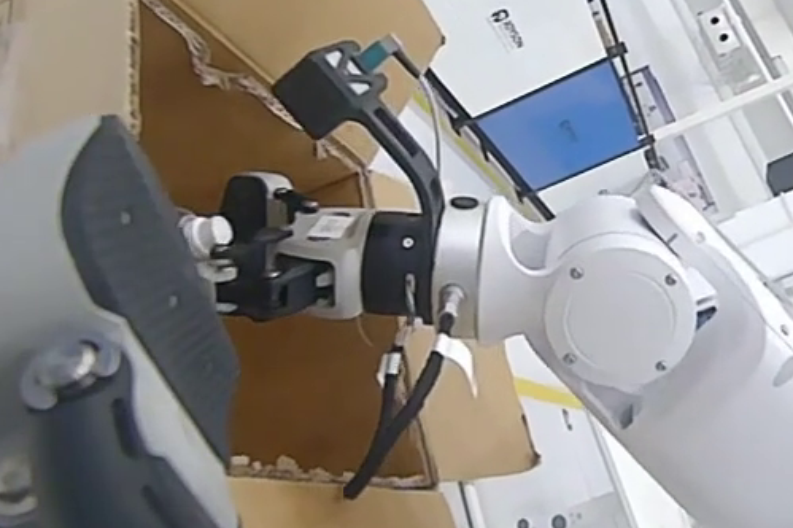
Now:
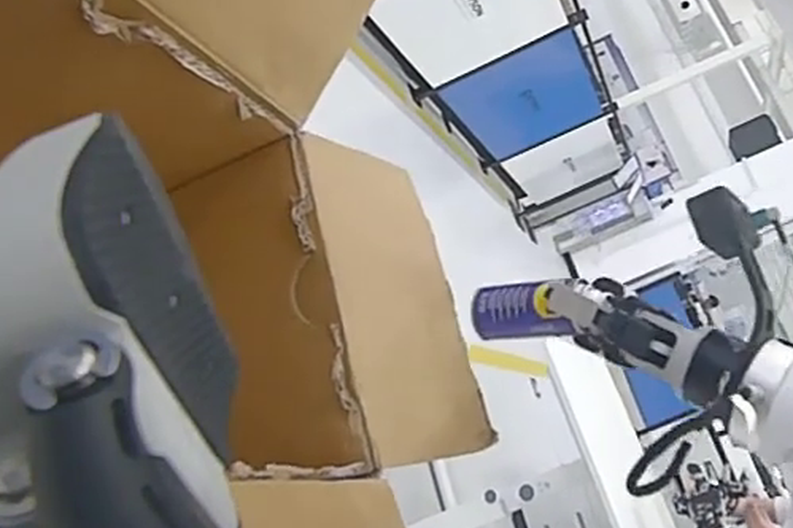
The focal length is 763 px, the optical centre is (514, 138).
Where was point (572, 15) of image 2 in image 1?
[611, 47]
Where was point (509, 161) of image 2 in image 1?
[545, 190]
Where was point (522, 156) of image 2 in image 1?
[558, 186]
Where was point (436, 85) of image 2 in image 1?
[475, 114]
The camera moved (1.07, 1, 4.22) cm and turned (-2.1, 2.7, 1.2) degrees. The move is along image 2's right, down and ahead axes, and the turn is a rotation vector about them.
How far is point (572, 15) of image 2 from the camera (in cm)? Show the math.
In image 1: (611, 47)
Lens distortion: small
Without the rotation = (611, 47) rotated by (2.1, -2.7, -1.2) degrees = (573, 17)
Shift in y = 17 − 15 = 2 px, too small to triangulate
Estimated depth ≈ 419.6 cm
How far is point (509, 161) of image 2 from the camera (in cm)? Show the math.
In image 1: (545, 190)
Lens distortion: small
Without the rotation = (545, 190) rotated by (2.1, -2.7, -1.2) degrees = (510, 162)
Shift in x = 510 − 509 = 1 px, too small to triangulate
Estimated depth ≈ 571.0 cm
